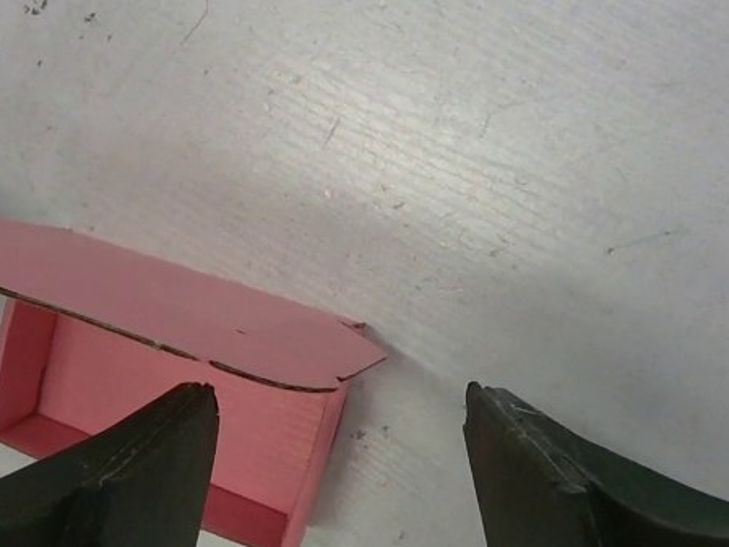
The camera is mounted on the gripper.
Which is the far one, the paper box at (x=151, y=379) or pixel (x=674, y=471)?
the paper box at (x=151, y=379)

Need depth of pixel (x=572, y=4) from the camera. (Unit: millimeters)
210 mm

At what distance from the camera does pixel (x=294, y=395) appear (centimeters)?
23.0 cm

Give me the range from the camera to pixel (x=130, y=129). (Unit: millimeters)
245 mm

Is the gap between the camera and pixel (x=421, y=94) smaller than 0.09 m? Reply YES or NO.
NO

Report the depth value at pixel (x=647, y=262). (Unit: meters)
0.205 m

